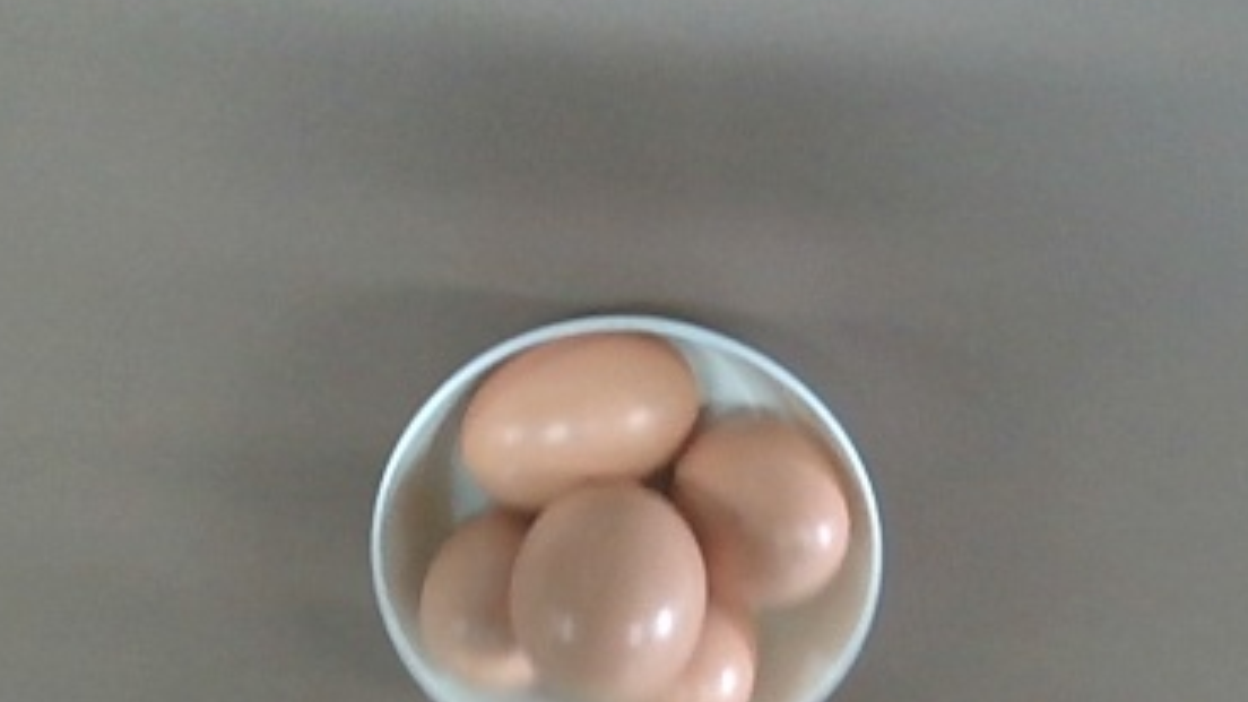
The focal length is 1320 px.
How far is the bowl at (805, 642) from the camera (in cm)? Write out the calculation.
Actual size ~ 12.1 cm
Edges: (371, 549), (880, 549)
Size in the image = 880 - 371 = 509 px
Distance from the camera = focal length * actual size / size in the image = 1320 * 12.1 / 509 = 31.4 cm
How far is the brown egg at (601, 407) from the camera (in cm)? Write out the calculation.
Actual size ~ 5.6 cm
Edges: (463, 449), (694, 380)
Size in the image = sqrt((694 - 463)**2 + (449 - 380)**2) = 241 px
Distance from the camera = focal length * actual size / size in the image = 1320 * 5.6 / 241 = 30.7 cm
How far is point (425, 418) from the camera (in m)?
0.302
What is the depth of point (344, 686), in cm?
37.9
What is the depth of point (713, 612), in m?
0.318
